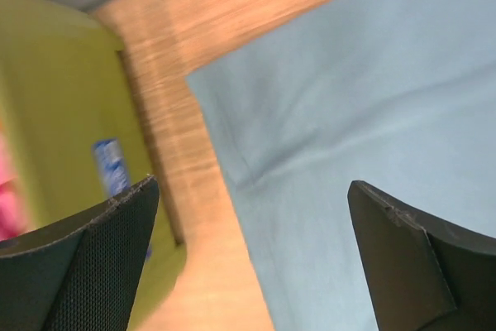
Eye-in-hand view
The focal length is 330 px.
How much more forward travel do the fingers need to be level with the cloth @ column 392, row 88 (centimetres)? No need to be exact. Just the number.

15

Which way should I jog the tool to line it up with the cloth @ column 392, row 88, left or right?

right

